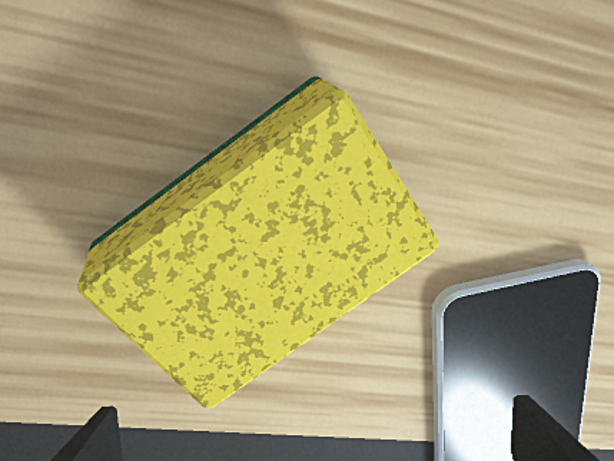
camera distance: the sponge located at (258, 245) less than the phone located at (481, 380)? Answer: yep
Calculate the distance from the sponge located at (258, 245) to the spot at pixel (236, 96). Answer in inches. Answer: 2 inches
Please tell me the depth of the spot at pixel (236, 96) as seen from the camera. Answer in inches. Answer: 7 inches
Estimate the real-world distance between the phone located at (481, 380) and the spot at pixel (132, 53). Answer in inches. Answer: 7 inches
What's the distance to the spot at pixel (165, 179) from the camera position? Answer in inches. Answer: 7 inches
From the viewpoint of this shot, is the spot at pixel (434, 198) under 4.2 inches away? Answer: nope
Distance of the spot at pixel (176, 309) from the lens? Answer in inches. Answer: 7 inches
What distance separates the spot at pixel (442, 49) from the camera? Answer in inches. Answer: 8 inches
